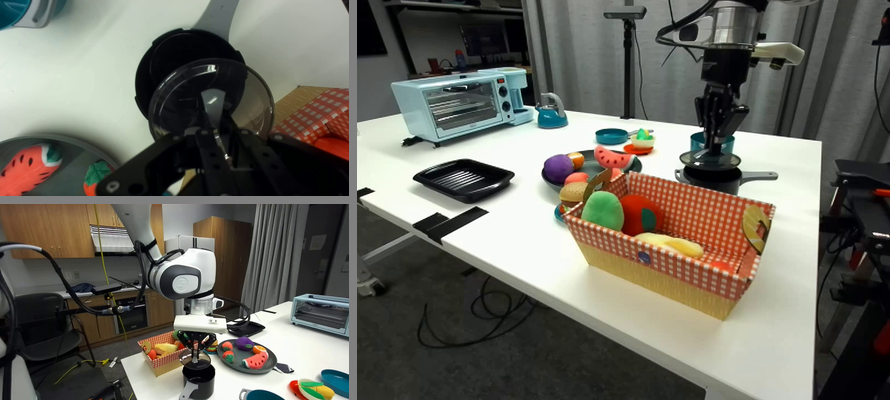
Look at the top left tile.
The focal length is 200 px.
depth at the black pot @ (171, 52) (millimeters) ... 193
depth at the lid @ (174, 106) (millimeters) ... 180
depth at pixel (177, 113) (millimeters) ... 182
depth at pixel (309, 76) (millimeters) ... 292
